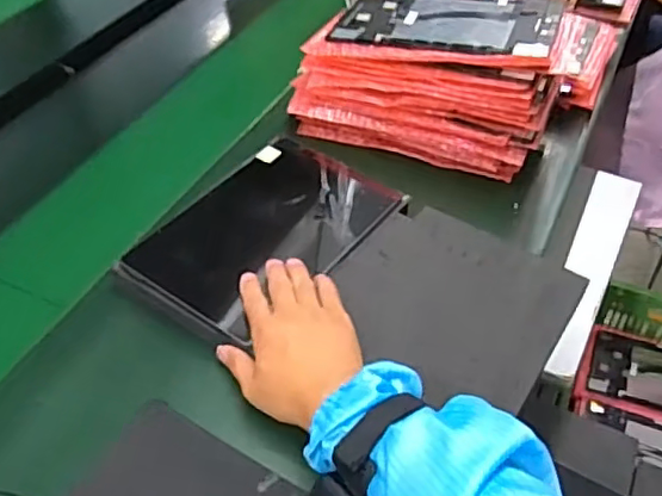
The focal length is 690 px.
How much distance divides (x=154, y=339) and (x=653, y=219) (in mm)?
1003

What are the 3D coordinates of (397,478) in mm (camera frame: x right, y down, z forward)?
(41, 143, 427)

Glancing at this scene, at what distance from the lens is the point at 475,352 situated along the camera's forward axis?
60.9 cm

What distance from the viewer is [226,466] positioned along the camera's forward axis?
556 millimetres

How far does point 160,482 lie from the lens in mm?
545

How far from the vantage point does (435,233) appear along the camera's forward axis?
0.706 meters

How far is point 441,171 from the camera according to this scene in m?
0.836

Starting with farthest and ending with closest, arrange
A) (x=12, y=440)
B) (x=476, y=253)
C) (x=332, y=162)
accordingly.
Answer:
(x=332, y=162) > (x=476, y=253) > (x=12, y=440)

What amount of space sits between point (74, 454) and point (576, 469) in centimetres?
47.6

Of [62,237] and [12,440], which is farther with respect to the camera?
[62,237]

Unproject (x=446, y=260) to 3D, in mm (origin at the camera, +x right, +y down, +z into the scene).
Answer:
(115, 12, 682)

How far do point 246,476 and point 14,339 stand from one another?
286 millimetres

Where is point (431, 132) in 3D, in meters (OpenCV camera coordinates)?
(0.114, -0.131, 0.786)

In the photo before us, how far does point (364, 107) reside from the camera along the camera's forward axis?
31.83 inches

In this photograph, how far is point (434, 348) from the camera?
61.1cm

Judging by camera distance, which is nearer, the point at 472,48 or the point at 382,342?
the point at 382,342

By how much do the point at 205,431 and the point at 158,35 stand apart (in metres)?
0.775

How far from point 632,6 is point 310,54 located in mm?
581

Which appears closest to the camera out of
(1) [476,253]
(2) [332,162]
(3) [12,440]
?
(3) [12,440]

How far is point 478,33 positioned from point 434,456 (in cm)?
51.2

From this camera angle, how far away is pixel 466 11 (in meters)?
0.816

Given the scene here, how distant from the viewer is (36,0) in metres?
1.222
